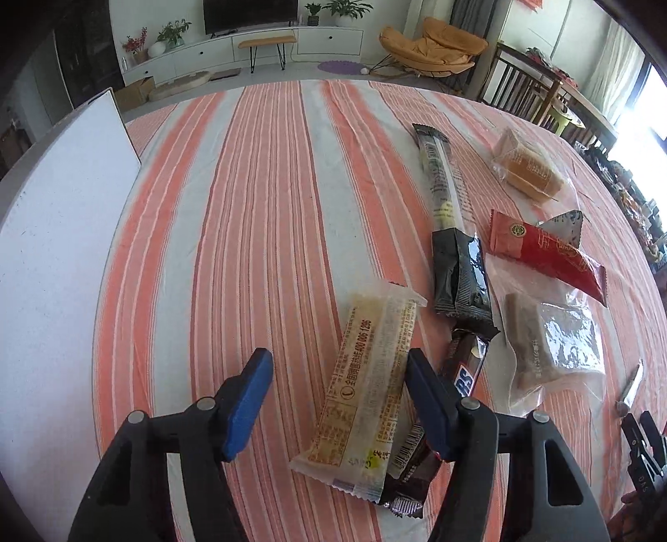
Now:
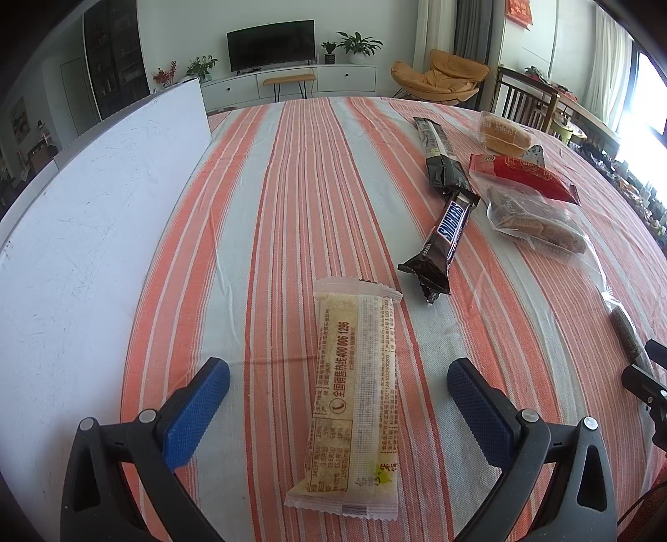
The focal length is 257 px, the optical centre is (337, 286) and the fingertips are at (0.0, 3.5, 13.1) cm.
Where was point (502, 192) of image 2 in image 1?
[527, 308]
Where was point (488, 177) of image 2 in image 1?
[510, 258]
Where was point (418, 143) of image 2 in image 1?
[418, 182]
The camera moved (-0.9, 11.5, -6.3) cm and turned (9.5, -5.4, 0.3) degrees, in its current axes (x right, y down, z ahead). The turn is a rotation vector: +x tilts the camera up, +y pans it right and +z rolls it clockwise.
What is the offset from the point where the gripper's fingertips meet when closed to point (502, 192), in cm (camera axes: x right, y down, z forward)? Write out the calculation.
Same point in image 1: (527, 308)
Lens distortion: too large to triangulate
Estimated depth: about 17.3 cm
Right of the camera: about 13.9 cm
Down from the camera: about -7.9 cm
From the fingertips = (right, down, depth) - fingertips = (13.9, -7.9, 17.3) - (0.0, 3.5, 13.1) = (13.9, -11.4, 4.2) cm
Between the fingers? no
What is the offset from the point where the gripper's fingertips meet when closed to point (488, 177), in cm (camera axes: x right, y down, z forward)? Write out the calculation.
Same point in image 1: (510, 258)
Lens distortion: too large to triangulate
Estimated depth: about 21.0 cm
Right of the camera: about 15.4 cm
Down from the camera: about -11.0 cm
From the fingertips = (right, down, depth) - fingertips = (15.4, -11.0, 21.0) - (0.0, 3.5, 13.1) = (15.4, -14.5, 7.9) cm
Between the fingers? no
